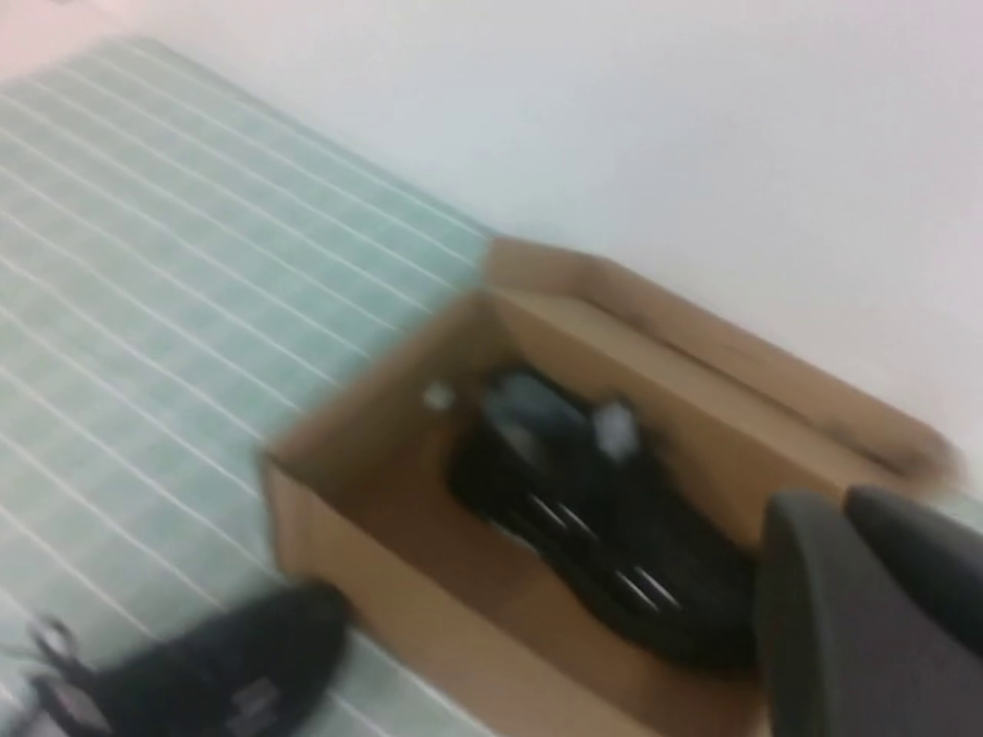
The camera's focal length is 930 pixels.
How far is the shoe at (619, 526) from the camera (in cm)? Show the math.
Real size ≈ 10.6 cm
Edge pixels: (568, 587), (667, 470)
Size in pixels = √((667 − 568)² + (587 − 470)²) = 153 px
Depth = focal length × real size ÷ size in pixels = 930 × 10.6 ÷ 153 = 64.4 cm
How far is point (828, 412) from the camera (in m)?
0.645
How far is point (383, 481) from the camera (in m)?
0.685
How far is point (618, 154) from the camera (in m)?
0.706
